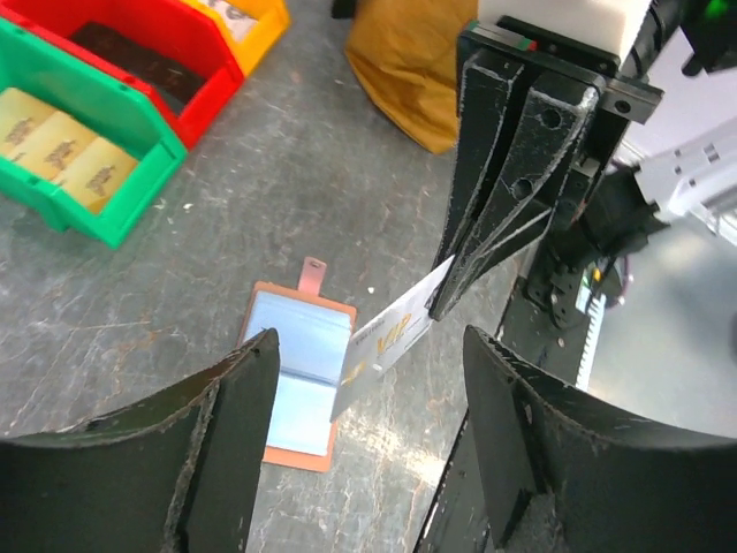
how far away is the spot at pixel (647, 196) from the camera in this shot Approx. 461 mm.
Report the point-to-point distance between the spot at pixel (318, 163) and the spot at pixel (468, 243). Approx. 350 mm.
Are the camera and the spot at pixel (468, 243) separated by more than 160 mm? Yes.
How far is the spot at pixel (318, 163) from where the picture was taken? Approx. 523 mm.
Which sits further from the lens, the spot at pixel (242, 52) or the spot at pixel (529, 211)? The spot at pixel (242, 52).
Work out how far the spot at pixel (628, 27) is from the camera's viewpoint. Approx. 152 mm.
